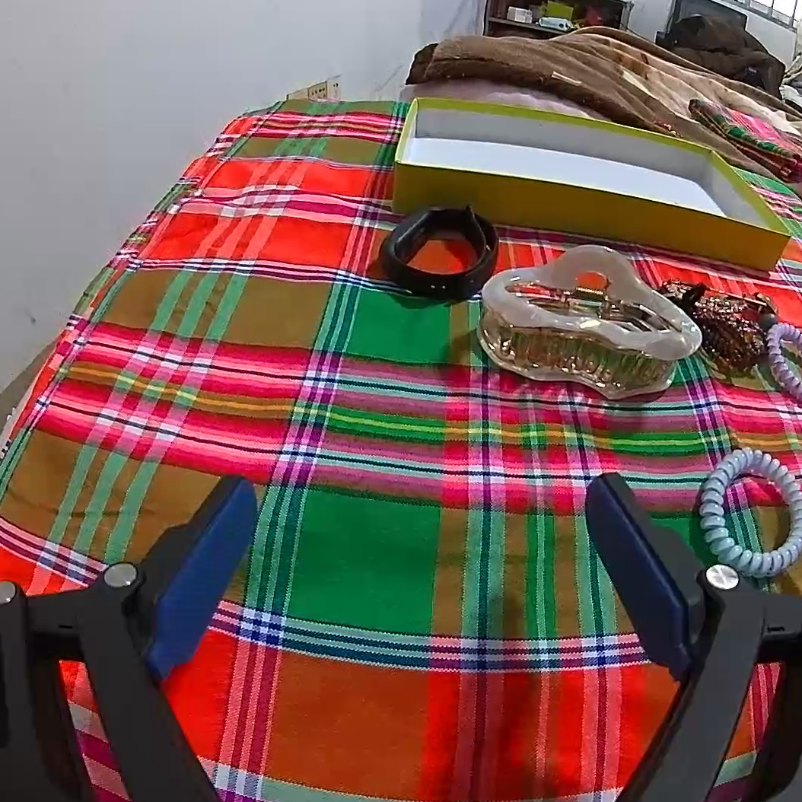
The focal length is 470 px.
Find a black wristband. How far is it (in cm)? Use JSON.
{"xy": [418, 227], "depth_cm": 24.1}
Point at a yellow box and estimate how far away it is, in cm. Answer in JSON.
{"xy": [533, 165], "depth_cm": 33.7}
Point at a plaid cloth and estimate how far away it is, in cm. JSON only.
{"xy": [423, 643], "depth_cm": 11.5}
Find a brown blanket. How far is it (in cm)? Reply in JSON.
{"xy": [613, 72], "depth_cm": 66.1}
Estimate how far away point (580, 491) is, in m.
0.151
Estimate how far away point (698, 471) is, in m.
0.157
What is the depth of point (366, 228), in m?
0.257
